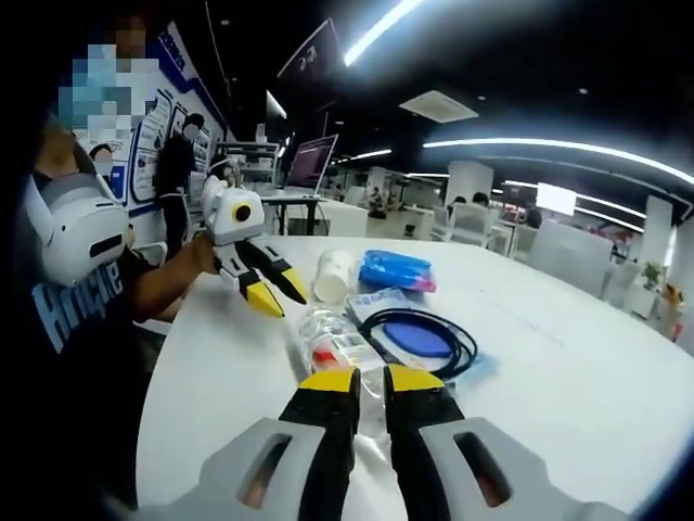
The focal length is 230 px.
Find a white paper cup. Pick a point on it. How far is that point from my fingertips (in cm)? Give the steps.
Where the fingertips would meet: pixel (387, 359), depth: about 12.8 cm
White paper cup: pixel (333, 282), depth: about 33.6 cm
Ahead = object depth - fingertip depth = 33.6 - 12.8 = 20.8 cm
Right of the fingertips: about -6.3 cm
Down from the fingertips: about -2.9 cm
Straight-line distance = sqrt(ahead^2 + right^2 + down^2) = sqrt(20.8^2 + (-6.3)^2 + (-2.9)^2) = 21.9 cm
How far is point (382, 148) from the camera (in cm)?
504.5
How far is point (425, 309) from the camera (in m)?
0.37
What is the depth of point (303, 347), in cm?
20.9
